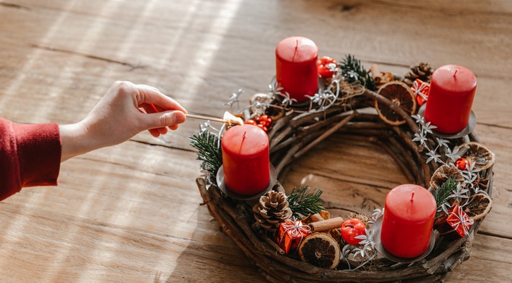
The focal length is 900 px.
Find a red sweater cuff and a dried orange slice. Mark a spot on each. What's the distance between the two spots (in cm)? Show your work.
Red sweater cuff: pixel (38, 153), depth ≈ 106.3 cm
Dried orange slice: pixel (320, 251), depth ≈ 108.8 cm
Offset in the image plane ≈ 35.6 cm
Depth offset = 108.8 - 106.3 = 2.5 cm
Total distance = √(offset in the image plane² + depth offset²) = √(35.6² + 2.5²) = 35.7 cm
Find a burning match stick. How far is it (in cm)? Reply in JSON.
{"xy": [225, 120], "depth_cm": 116.7}
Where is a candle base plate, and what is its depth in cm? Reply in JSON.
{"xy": [242, 197], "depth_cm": 112.2}
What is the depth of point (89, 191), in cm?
127.6
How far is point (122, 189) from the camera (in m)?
1.277
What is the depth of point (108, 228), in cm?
122.6
